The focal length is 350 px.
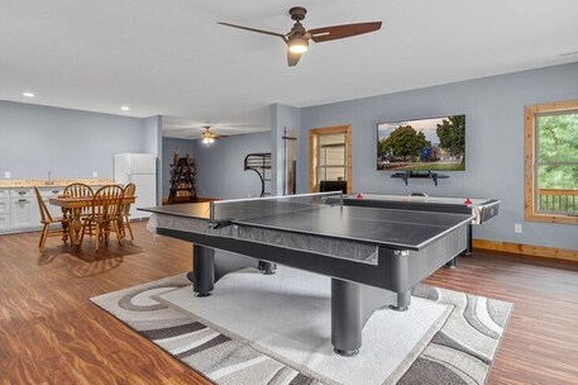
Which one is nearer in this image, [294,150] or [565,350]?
[565,350]

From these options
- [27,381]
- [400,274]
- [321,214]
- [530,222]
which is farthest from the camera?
[530,222]

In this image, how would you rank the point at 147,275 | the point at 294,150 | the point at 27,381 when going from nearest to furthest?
the point at 27,381, the point at 147,275, the point at 294,150

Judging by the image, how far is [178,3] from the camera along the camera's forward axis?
9.12ft

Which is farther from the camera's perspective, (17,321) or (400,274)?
(17,321)

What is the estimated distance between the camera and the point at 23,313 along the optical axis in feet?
9.22

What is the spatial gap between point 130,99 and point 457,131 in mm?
5681

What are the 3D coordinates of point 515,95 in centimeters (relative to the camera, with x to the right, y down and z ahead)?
(312, -134, 475)

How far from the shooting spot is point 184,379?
195 centimetres

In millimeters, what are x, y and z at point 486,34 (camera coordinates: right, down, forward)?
(1979, -1584, 3422)

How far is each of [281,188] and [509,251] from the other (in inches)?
157

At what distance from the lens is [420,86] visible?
555 cm

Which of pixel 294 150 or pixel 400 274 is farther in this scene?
pixel 294 150

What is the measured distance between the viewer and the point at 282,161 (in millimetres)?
7085

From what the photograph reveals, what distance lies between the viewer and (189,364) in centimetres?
208

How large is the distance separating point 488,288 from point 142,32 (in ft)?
13.7

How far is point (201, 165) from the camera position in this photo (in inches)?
524

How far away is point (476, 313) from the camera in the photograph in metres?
2.79

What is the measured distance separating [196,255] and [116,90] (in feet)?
13.2

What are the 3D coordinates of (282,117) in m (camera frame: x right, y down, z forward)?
(-0.13, -1.53, 7.00)

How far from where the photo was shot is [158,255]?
475 centimetres

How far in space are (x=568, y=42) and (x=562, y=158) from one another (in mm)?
1620

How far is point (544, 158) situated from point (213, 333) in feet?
15.7
